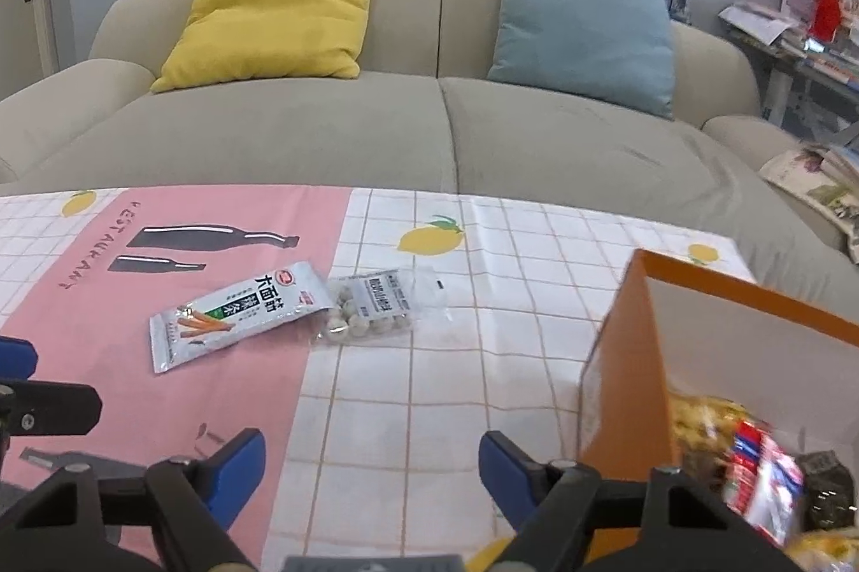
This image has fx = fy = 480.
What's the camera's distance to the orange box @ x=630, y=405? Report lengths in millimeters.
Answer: About 193 millimeters
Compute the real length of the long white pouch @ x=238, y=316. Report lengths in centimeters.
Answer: About 14.0 centimeters
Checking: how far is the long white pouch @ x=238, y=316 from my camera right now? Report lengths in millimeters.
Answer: About 335 millimeters
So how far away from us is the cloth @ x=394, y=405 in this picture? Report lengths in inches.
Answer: About 11.7 inches
